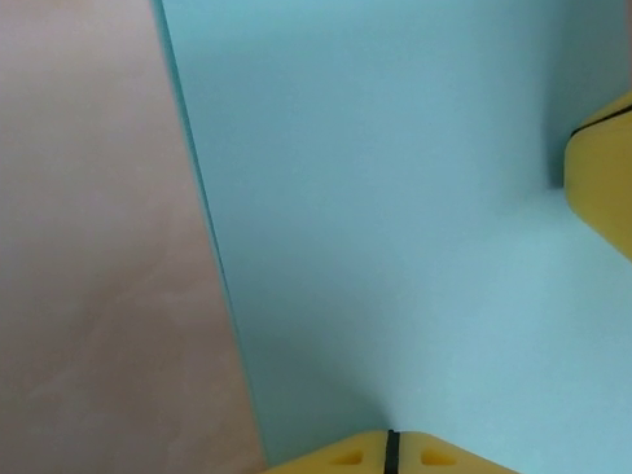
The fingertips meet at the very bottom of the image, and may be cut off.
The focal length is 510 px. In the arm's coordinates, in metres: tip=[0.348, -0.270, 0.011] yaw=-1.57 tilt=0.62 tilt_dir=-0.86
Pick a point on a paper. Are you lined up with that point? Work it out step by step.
Paper: at (382, 109)
Spot straight below the gripper: (387, 455)
Error right in the picture ≈ -0.002 m
Error up in the picture ≈ 0.063 m
Picture right, in the arm's axes = (cos(yaw), sin(yaw)) = (cos(-1.57), sin(-1.57)) = (0.001, -1.000)
Picture up, in the arm's axes = (-sin(yaw), cos(yaw)) = (1.000, 0.001)
Move = error right · picture right + error up · picture up = -0.002 · (0.001, -1.000) + 0.063 · (1.000, 0.001) = (0.063, 0.002) m
New position = tip + move = (0.348, -0.270) + (0.063, 0.002) = (0.411, -0.268) m
Distance to move = √(0.063² + 0.002²) = 0.063 m
Lined up (within 0.02 m)? 0.063 ≥ 0.02, so no
